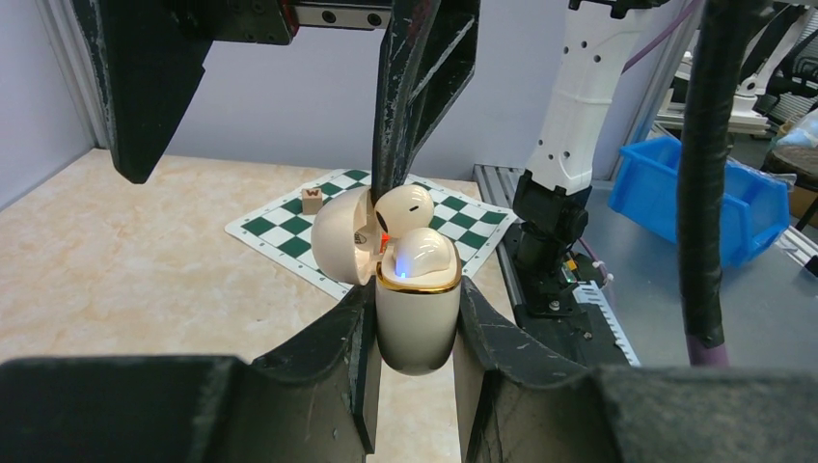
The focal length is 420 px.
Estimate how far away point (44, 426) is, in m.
0.031
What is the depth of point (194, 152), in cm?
81.8
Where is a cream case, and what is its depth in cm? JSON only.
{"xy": [416, 299], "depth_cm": 10.0}
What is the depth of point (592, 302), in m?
0.552
